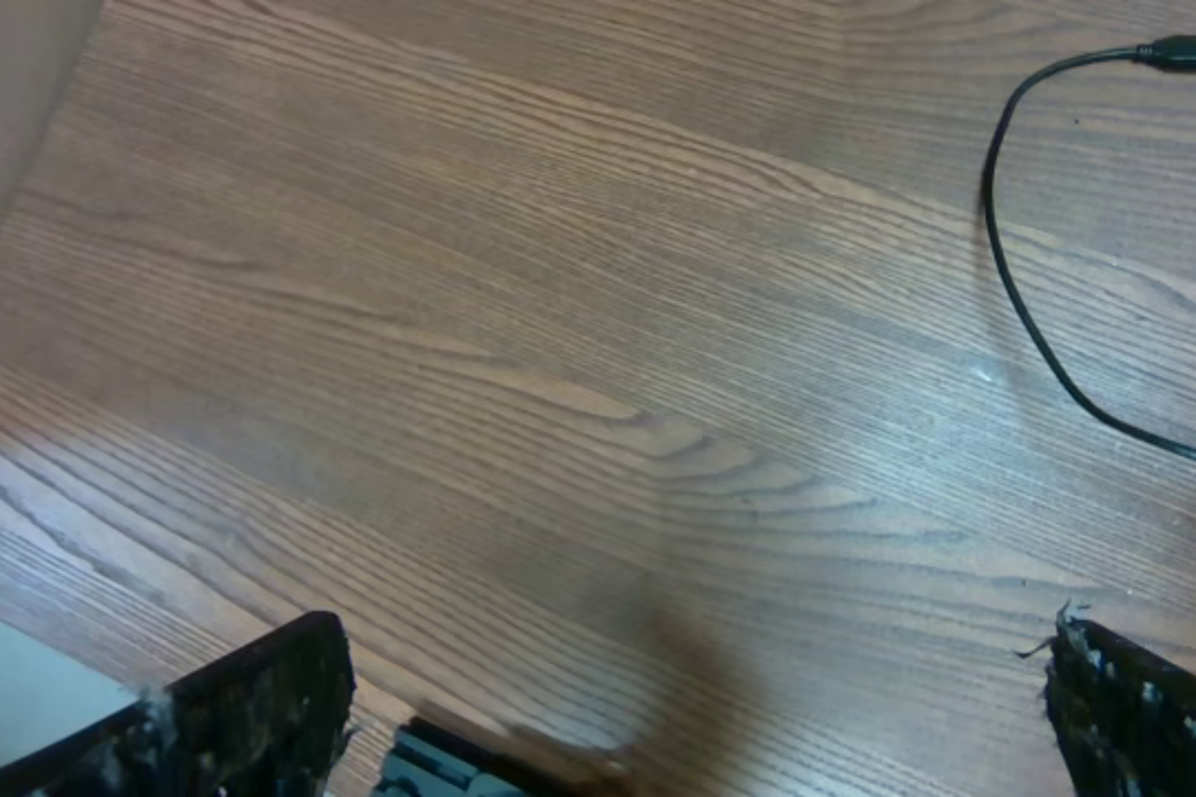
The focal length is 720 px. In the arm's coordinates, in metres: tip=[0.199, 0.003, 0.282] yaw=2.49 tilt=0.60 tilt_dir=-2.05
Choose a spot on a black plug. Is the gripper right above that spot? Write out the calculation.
Black plug: at (1186, 54)
Where the gripper would land: (765, 536)
Offset right in the picture ≈ 0.223 m
Offset up in the picture ≈ 0.254 m
Picture right, in the arm's axes = (cos(yaw), sin(yaw)) = (cos(2.49), sin(2.49)) = (-0.795, 0.606)
Picture up, in the arm's axes = (-sin(yaw), cos(yaw)) = (-0.606, -0.795)
Move = offset right × picture right + offset up × picture up = 0.223 × (-0.795, 0.606) + 0.254 × (-0.606, -0.795) = (-0.331, -0.067) m
Target = tip + move = (0.199, 0.003) + (-0.331, -0.067) = (-0.132, -0.064) m
Length of the move = √((-0.331)² + (-0.067)²) = 0.338 m
Lined up (within 0.02 m)? 0.338 ≥ 0.02, so no
